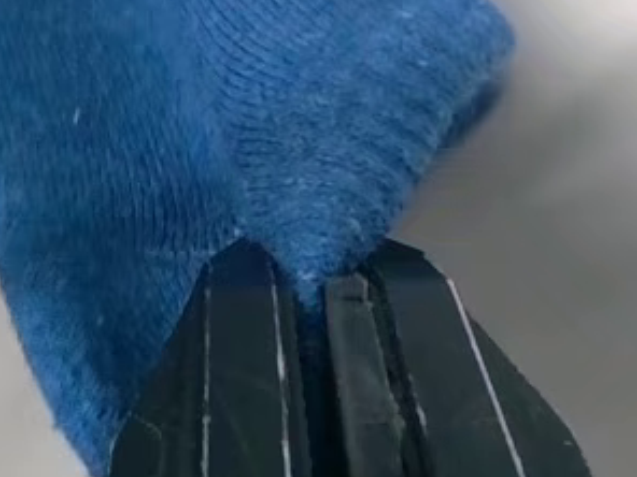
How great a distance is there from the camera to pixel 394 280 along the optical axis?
0.077m

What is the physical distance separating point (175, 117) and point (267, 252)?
0.114 ft

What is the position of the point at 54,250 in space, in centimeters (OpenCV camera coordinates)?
(-3.4, 0.2, 10.6)

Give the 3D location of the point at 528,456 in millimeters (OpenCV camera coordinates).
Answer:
(15, 16, 65)

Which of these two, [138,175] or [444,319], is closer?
[444,319]

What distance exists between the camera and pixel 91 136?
0.112 meters

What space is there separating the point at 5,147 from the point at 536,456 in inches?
3.23

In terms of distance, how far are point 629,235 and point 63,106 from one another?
8.1 centimetres

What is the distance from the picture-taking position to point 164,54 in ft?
0.368

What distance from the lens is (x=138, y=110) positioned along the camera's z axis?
11.1 cm

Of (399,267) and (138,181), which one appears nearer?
(399,267)

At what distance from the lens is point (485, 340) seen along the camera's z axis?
73 millimetres

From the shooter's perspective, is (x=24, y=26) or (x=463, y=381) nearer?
(x=463, y=381)

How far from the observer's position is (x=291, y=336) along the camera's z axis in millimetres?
72

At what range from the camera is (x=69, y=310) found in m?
0.102

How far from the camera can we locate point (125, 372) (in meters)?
0.096

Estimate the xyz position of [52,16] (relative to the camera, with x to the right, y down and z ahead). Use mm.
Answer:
(-40, -33, 122)

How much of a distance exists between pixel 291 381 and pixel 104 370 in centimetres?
3.7

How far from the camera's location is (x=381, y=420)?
0.066 metres

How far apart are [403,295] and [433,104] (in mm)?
33

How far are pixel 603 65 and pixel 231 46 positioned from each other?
0.201 feet
